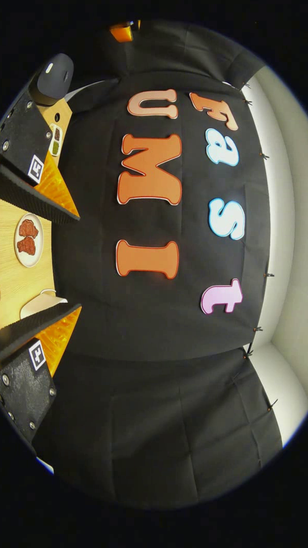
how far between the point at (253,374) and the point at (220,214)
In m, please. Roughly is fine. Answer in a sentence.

The direct distance between the point at (253,374) and the point at (220,214) works out to 1.00 meters.

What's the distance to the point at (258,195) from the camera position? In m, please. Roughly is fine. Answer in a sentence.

The distance from the camera to the point at (258,195) is 0.69 meters.

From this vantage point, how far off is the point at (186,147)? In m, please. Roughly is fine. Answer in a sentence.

Measured from the camera, the point at (186,147) is 0.62 meters away.

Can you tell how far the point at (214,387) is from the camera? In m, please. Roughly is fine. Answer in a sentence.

The distance between the lens and the point at (214,387) is 0.69 meters.

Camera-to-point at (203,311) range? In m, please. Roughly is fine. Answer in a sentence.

The point at (203,311) lies at roughly 0.83 meters from the camera.

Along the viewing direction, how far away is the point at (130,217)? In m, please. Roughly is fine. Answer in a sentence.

From where the picture was taken, the point at (130,217) is about 0.69 meters away.

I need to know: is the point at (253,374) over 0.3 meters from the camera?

yes

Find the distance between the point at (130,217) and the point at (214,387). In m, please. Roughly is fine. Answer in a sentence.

As the crow flies, the point at (130,217) to the point at (214,387) is 1.00 meters.

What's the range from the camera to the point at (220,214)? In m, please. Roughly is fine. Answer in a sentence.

In this image, the depth of the point at (220,214) is roughly 0.71 meters.

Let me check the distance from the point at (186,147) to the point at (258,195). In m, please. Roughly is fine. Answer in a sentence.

The actual distance between the point at (186,147) and the point at (258,195) is close to 0.54 meters.

